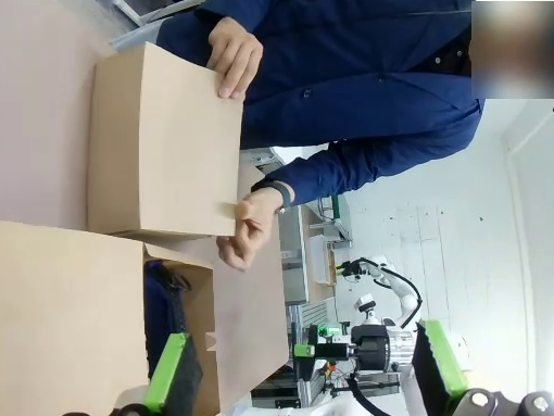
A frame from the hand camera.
(1) depth of the point at column 159, row 90
(Unit: centimeters) Answer in JSON.
Solution: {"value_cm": 47.5}
(2) How far are the point at column 124, row 4 and the point at column 244, row 43 from each other, in centimeters? Answer in JSON.
Solution: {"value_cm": 119.8}
(3) need distance the point at column 102, row 309 to the point at column 159, row 90
(Unit: centimeters) Answer in JSON.
Solution: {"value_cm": 27.7}
(4) Depth of the point at column 102, row 309 from the viewer, in centimeters? Answer in JSON.
Solution: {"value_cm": 34.9}
